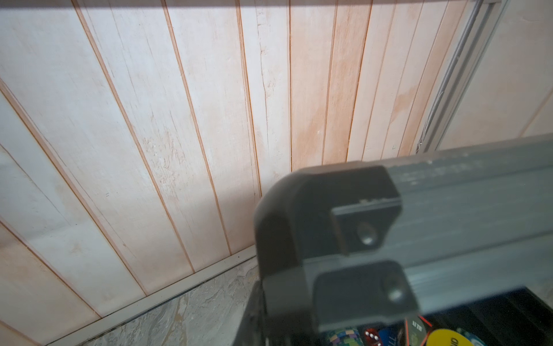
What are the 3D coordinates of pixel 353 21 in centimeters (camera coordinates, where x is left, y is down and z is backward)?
(-11.9, -21.2, -28.2)

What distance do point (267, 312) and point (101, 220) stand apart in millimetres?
258

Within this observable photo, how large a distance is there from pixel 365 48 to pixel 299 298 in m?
0.37

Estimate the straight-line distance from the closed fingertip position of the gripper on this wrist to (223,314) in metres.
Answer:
0.23

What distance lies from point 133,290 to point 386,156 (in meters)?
0.57

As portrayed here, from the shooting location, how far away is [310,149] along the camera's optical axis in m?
0.35

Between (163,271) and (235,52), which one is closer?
(235,52)

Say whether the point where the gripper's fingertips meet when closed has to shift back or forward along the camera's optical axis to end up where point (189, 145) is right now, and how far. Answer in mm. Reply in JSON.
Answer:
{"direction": "forward", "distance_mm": 148}

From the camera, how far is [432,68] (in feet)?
1.35

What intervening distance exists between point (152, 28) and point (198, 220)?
0.737 feet

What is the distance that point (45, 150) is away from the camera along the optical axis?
178mm

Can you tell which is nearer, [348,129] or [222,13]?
[222,13]

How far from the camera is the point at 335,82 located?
12.37 inches

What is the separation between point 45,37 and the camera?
0.15 meters

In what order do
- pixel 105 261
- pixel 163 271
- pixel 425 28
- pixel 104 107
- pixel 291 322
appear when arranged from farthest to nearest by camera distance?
pixel 425 28 → pixel 163 271 → pixel 105 261 → pixel 104 107 → pixel 291 322

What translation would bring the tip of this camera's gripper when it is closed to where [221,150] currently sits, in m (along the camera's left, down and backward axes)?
(0.070, -0.084, -0.172)

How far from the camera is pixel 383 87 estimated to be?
0.37 m

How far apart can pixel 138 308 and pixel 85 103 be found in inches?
10.81

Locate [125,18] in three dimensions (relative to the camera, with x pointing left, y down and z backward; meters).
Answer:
(0.129, -0.130, -0.170)

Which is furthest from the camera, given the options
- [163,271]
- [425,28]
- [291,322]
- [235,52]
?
[425,28]

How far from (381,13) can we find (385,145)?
25.3cm

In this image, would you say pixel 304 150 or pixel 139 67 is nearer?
pixel 139 67

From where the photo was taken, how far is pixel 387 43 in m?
0.33

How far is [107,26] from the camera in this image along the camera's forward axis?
0.17 m

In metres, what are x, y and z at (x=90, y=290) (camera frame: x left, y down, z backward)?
(0.243, 0.142, -0.258)

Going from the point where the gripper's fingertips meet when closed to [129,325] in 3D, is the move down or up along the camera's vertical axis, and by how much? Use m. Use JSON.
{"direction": "down", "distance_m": 0.145}

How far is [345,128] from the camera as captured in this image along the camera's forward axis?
372mm
